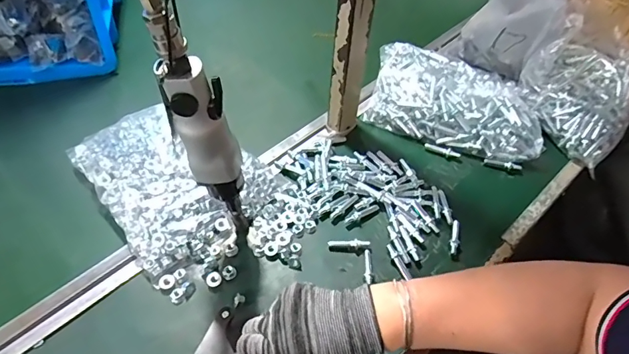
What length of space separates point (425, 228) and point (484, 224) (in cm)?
7.8

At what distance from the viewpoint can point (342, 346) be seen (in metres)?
0.366

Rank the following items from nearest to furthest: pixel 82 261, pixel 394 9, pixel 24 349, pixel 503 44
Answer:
pixel 24 349
pixel 82 261
pixel 503 44
pixel 394 9

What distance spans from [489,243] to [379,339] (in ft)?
0.801

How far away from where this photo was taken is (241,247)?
1.756 feet

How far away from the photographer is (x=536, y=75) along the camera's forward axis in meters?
0.644

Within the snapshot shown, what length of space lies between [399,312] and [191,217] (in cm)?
27.1

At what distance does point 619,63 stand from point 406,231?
42.4cm

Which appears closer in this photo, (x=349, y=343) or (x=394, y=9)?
(x=349, y=343)

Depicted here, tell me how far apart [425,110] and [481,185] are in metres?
0.132

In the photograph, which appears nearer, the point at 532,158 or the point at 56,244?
the point at 56,244

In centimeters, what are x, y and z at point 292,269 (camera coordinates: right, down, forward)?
(-2.5, 10.9, 51.8)

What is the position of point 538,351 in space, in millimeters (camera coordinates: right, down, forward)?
(186, 144, 365)

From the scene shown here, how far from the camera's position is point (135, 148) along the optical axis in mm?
581

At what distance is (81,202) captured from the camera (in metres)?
0.567

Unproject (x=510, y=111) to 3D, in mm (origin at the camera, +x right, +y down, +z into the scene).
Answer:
(283, -94, 633)

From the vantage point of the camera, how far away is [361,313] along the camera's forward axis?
0.378 m

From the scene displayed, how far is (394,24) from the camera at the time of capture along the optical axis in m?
1.101

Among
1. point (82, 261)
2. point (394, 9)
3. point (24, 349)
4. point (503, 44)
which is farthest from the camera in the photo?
point (394, 9)

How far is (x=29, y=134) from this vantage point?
0.634m

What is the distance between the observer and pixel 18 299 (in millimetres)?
481

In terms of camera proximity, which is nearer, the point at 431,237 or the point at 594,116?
the point at 431,237

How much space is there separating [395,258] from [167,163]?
309 millimetres
